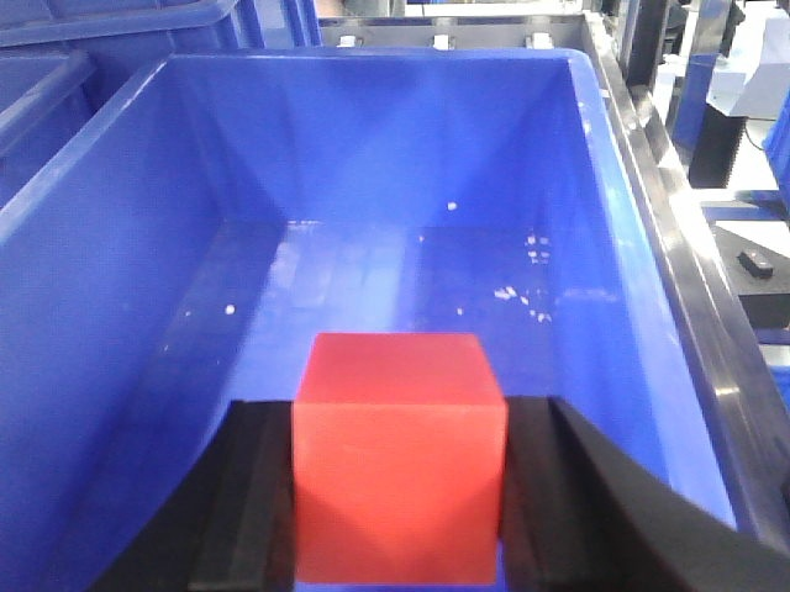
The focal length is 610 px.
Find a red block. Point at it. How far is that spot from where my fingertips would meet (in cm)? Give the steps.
Where the fingertips would meet: at (397, 428), depth ≈ 12.0 cm
Red block: at (399, 456), depth ≈ 10.3 cm
Ahead = object depth - fingertip depth = 10.3 - 12.0 = -1.7 cm
Right of the fingertips ≈ 0.0 cm
Down from the fingertips ≈ 0.0 cm
Straight-line distance = sqrt(ahead^2 + right^2 + down^2) = sqrt((-1.7)^2 + 0.0^2 + 0.0^2) = 1.7 cm
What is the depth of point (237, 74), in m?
0.518
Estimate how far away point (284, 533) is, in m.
0.104
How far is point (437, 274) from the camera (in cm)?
54.3
